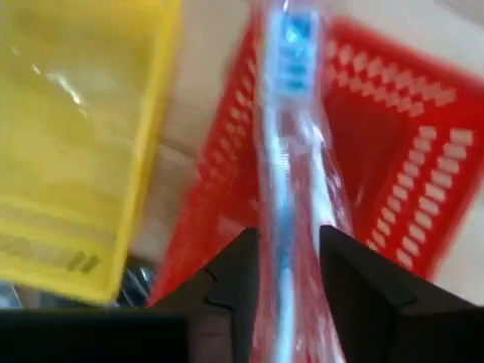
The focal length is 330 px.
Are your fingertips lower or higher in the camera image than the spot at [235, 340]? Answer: Higher.
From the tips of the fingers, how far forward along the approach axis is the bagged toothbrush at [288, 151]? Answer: 25 mm.
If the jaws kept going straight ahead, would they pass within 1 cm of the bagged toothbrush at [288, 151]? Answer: No.
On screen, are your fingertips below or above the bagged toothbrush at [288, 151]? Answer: Below.
